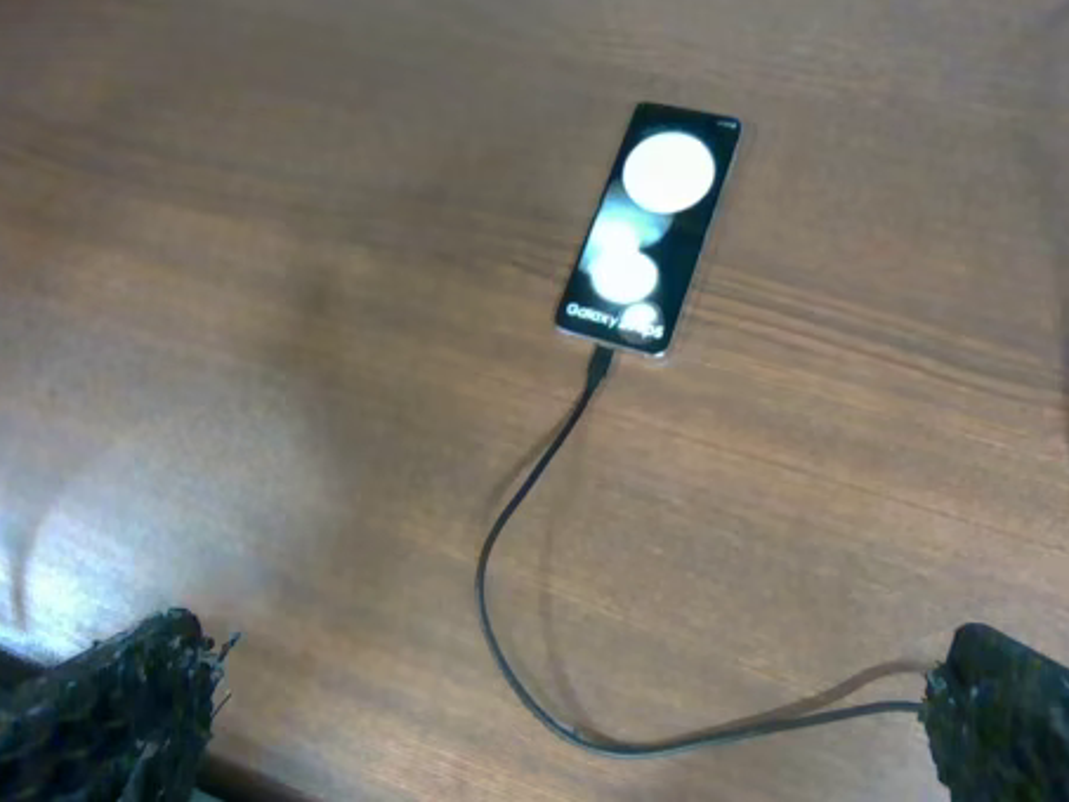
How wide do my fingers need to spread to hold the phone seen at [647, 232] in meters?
0.070 m
